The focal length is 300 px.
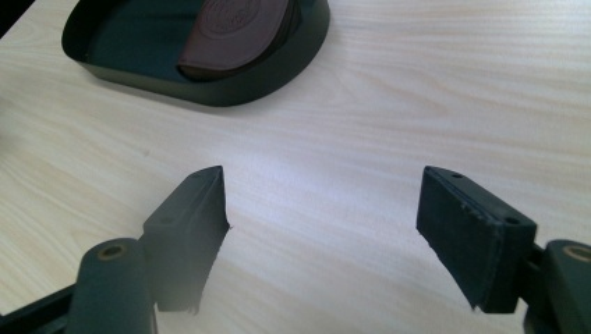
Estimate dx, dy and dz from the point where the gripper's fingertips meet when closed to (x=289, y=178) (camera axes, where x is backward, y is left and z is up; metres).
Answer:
(-0.084, 0.013, -0.001)

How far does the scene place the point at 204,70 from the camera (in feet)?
0.744

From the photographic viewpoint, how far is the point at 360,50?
0.221m

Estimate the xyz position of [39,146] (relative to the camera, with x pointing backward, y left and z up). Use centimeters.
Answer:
(-29.6, 25.1, 2.0)

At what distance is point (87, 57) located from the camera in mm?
337

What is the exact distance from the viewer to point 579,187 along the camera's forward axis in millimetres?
145

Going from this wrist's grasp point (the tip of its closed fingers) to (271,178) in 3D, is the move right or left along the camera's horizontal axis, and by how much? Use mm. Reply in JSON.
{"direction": "left", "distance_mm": 25}

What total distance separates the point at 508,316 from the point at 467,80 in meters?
0.132

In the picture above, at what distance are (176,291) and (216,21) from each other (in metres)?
0.225

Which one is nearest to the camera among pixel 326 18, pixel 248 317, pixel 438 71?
pixel 248 317

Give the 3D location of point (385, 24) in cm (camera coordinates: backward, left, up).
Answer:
(-22.4, -6.7, 10.6)

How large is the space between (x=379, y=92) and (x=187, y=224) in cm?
16.6

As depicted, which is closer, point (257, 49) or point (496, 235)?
point (496, 235)

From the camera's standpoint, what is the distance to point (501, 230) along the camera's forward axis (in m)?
0.066

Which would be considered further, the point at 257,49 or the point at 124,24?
the point at 124,24

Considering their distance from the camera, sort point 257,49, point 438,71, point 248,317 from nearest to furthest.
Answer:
point 248,317
point 438,71
point 257,49

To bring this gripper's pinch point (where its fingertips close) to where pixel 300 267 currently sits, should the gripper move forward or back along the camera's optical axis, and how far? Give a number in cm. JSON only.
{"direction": "forward", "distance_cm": 5.8}

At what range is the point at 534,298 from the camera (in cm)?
6.5

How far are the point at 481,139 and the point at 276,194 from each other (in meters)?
0.123

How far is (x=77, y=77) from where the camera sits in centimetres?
32.8

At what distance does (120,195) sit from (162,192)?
40 millimetres

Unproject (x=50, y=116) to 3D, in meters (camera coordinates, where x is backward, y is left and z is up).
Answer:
(-0.313, 0.254, 0.053)

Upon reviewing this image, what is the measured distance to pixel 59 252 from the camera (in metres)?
0.231

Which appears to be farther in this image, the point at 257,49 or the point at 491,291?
the point at 257,49

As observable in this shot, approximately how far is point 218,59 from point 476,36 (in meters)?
0.177

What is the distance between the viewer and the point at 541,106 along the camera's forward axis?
166 mm

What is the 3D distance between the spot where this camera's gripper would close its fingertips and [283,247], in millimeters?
80
